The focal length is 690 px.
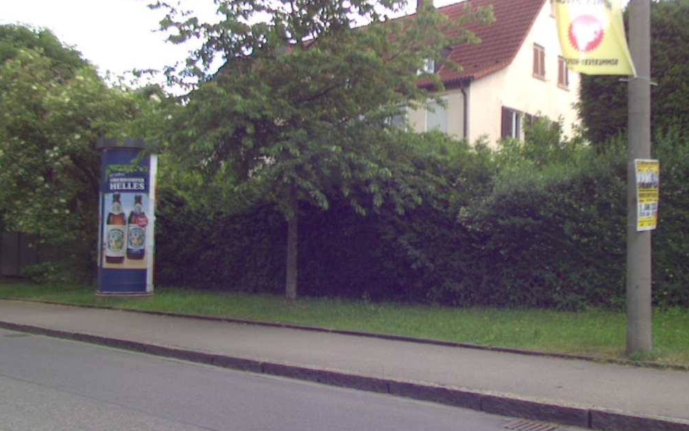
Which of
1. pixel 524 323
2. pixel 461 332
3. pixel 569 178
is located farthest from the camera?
pixel 569 178

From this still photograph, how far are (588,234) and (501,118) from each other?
12650 mm

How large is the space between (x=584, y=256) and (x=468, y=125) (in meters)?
11.2

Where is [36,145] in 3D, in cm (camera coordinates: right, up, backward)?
(-860, 188, -1965)

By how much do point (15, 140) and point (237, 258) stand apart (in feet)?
22.2

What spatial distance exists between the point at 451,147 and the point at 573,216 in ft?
12.1

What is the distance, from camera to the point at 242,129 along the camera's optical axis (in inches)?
514

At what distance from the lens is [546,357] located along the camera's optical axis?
8981 millimetres

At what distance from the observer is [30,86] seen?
1916 cm

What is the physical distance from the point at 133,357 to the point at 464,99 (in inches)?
604

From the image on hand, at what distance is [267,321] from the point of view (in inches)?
512

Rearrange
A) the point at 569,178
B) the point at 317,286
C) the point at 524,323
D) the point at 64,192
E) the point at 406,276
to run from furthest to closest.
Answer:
the point at 64,192
the point at 317,286
the point at 406,276
the point at 569,178
the point at 524,323

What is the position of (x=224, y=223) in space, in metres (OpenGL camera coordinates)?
(-3.31, -0.22, -19.23)

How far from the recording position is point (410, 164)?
14.1 m

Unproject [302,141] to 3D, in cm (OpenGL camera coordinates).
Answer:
(-76, 129, -1264)

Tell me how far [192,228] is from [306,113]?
844 cm

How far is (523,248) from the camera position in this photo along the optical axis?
13.1 m

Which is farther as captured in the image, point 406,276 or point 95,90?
point 95,90

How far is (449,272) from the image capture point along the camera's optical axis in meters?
14.4

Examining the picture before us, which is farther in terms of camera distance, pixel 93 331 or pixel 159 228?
pixel 159 228

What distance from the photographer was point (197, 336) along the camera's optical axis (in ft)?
39.0

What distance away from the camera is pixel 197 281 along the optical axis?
20544mm

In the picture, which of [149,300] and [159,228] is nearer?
[149,300]
